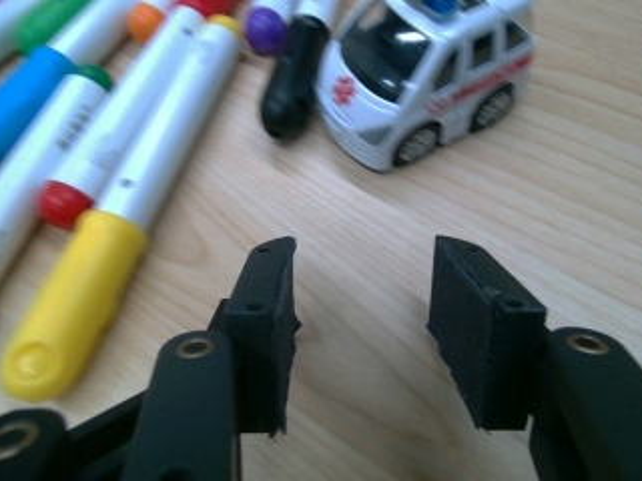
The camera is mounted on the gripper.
The surface at (217, 193) is further than the surface at (422, 425) by how much? [cm]
roughly 3.5 cm
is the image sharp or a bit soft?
It's a bit soft, with fine details like the small print on the markers blurred.
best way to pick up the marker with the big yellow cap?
Close the jaws across the barrel rather than pulling on the cap, so the cap doesn't come off.
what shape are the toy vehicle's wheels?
round discs
From where this photo was taken, how far away is the surface at (301, 341)? [cm]
roughly 11.3 cm
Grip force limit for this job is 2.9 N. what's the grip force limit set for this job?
The grip force limit is 2.9 N.
